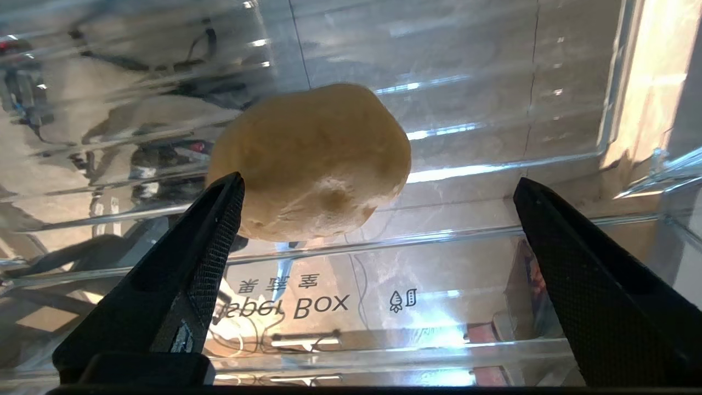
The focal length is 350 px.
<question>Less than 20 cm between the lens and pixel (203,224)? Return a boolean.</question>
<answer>True</answer>
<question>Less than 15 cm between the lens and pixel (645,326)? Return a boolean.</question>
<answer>True</answer>
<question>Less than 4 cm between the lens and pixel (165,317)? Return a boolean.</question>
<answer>False</answer>
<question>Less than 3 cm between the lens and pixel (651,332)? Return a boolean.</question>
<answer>False</answer>
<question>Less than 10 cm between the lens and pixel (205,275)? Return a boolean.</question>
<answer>True</answer>
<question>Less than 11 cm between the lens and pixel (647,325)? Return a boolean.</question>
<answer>True</answer>
